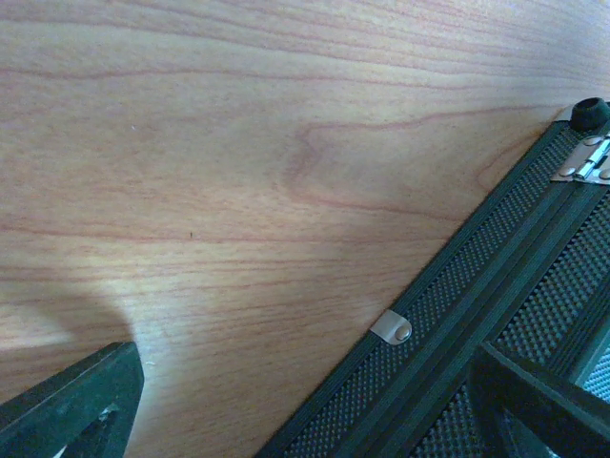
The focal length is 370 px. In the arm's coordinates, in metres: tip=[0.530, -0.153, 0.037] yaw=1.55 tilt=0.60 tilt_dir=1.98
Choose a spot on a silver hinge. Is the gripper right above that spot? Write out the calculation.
Silver hinge: at (393, 326)
Spot straight below the gripper: (260, 326)
Gap right in the picture ≈ 0.049 m
Gap up in the picture ≈ -0.009 m
Picture right, in the arm's axes = (cos(yaw), sin(yaw)) = (cos(1.55), sin(1.55)) = (0.021, 1.000)
Picture up, in the arm's axes = (-sin(yaw), cos(yaw)) = (-1.000, 0.021)
Move = gap right × picture right + gap up × picture up = 0.049 × (0.021, 1.000) + (-0.009) × (-1.000, 0.021) = (0.010, 0.049) m
Goal = tip + move = (0.530, -0.153) + (0.010, 0.049) = (0.540, -0.104) m
Distance to move = √(0.010² + 0.049²) = 0.050 m
Lined up (within 0.02 m)? 0.050 ≥ 0.02, so no
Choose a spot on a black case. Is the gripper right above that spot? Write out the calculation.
Black case: at (518, 281)
Spot straight below the gripper: (260, 326)
Gap right in the picture ≈ 0.079 m
Gap up in the picture ≈ 0.011 m
Picture right, in the arm's axes = (cos(yaw), sin(yaw)) = (cos(1.55), sin(1.55)) = (0.021, 1.000)
Picture up, in the arm's axes = (-sin(yaw), cos(yaw)) = (-1.000, 0.021)
Move = gap right × picture right + gap up × picture up = 0.079 × (0.021, 1.000) + 0.011 × (-1.000, 0.021) = (-0.009, 0.079) m
Goal = tip + move = (0.530, -0.153) + (-0.009, 0.079) = (0.521, -0.074) m
Distance to move = √((-0.009)² + 0.079²) = 0.080 m
Lined up (within 0.02 m)? 0.080 ≥ 0.02, so no
